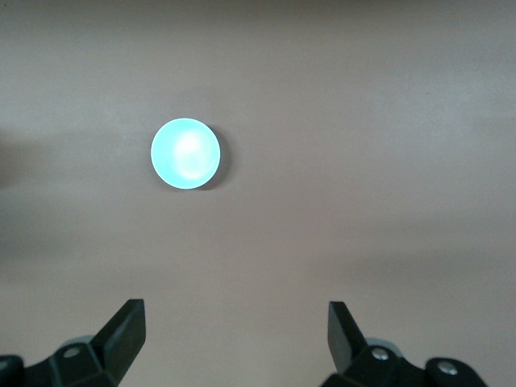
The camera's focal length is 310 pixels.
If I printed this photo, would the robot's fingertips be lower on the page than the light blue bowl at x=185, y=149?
yes

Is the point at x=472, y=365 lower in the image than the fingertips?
yes

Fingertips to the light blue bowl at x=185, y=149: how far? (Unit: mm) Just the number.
440

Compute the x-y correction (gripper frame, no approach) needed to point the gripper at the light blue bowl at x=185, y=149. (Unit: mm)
left: 119 and up: 94

